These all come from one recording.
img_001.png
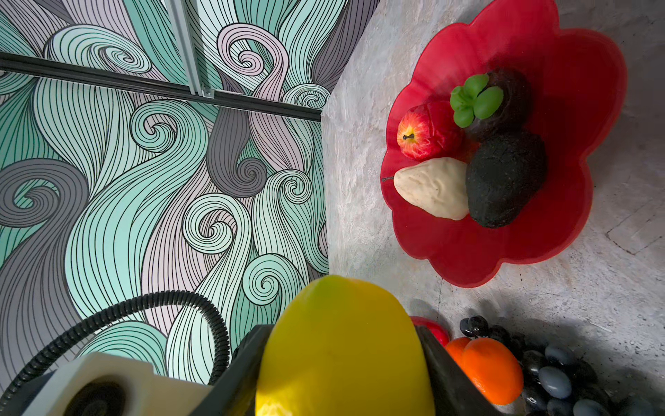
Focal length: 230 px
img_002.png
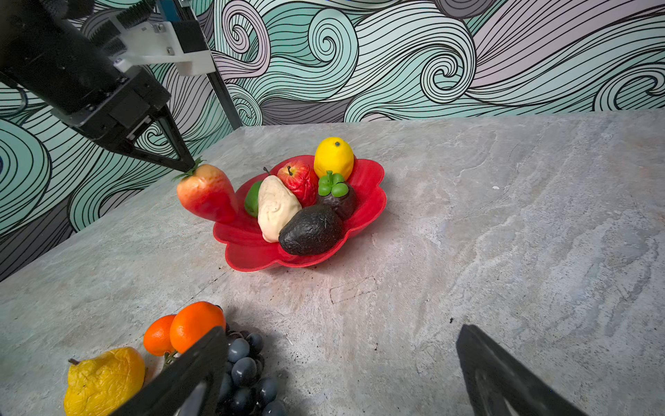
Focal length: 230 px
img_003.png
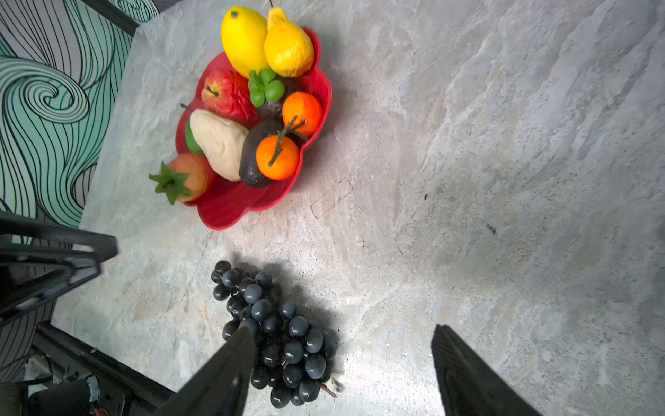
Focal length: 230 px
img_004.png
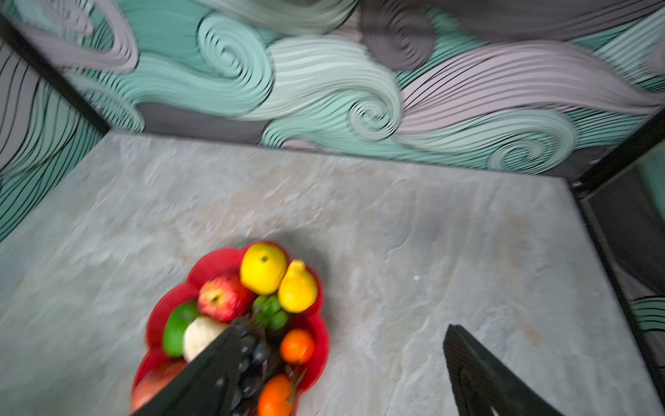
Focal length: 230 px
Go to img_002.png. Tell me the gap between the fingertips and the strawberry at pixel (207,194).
248 mm.
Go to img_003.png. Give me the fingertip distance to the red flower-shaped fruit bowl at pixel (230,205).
254 mm.
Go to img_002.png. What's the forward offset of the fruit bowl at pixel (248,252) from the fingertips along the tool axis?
187 mm.
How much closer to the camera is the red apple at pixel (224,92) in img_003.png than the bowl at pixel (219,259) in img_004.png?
91 mm.
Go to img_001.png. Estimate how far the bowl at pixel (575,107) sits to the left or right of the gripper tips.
Right: 173 mm.
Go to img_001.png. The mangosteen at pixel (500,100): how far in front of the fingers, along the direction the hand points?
147 mm.
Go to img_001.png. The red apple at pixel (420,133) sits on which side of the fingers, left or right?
Right.
